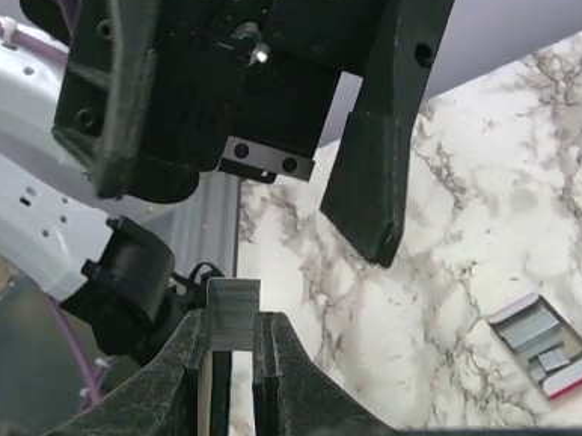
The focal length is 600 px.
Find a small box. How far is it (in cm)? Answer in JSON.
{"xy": [551, 350], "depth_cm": 37.7}
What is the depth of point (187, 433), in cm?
7.7
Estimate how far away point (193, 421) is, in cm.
8.4
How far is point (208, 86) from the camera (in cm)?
21.6
